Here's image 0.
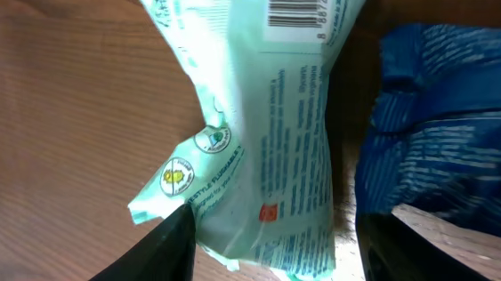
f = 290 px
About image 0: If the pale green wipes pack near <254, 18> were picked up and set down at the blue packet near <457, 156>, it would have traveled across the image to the right.
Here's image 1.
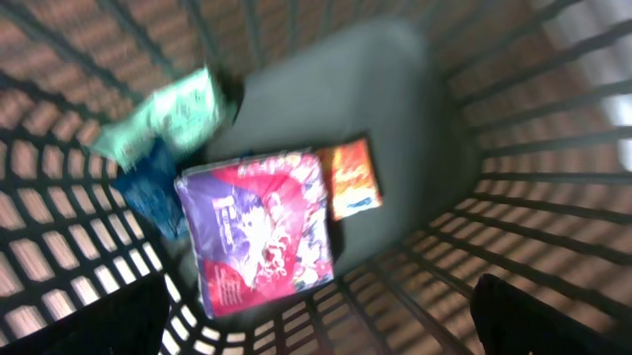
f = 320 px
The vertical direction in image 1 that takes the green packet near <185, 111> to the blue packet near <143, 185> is down.
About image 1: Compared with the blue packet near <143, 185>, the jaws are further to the right in the image.
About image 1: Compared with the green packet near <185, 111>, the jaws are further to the right in the image.
